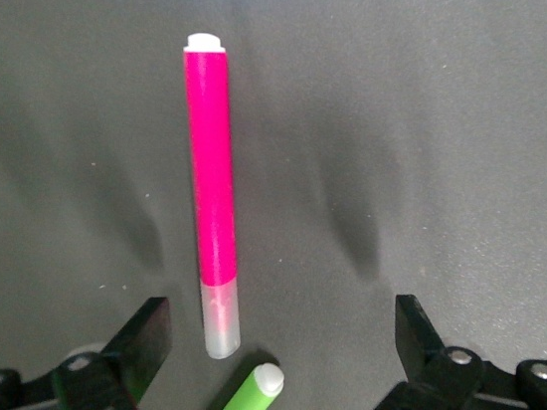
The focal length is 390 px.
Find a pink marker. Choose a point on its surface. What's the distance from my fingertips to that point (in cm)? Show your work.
Where the fingertips would meet: at (284, 321), depth ≈ 16.4 cm
Pink marker: at (204, 54), depth ≈ 13.1 cm
Forward = object depth - fingertip depth = 13.1 - 16.4 = -3.3 cm
Right of the fingertips ≈ -2.5 cm
Down from the fingertips ≈ -10.4 cm
Total distance = √(forward² + right² + down²) = √((-3.3)² + (-2.5)² + (-10.4)²) = 11.2 cm
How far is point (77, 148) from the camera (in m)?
0.161
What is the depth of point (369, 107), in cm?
14.9
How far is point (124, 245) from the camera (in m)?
0.171
